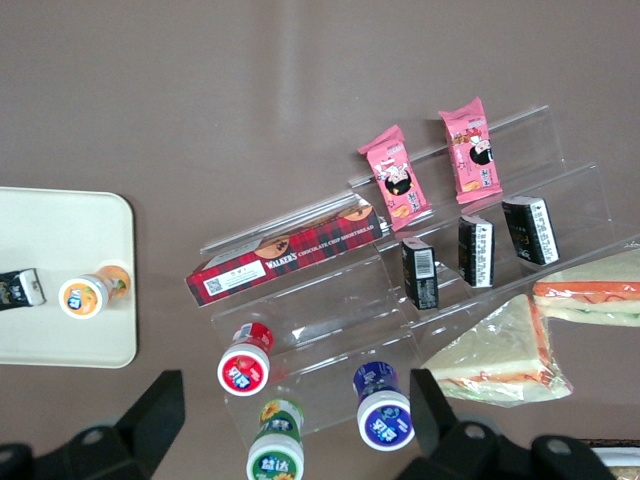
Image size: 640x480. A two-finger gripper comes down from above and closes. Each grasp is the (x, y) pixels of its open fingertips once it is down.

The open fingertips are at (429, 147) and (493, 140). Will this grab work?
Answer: Yes

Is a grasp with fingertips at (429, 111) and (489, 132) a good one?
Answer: Yes

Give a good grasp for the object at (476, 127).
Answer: [[433, 167], [495, 143]]

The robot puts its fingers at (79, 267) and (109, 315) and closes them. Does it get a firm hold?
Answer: Yes

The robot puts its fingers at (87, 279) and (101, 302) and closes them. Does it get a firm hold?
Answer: No

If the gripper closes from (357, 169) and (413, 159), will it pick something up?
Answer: Yes

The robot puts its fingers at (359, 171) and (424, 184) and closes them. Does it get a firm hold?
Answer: Yes

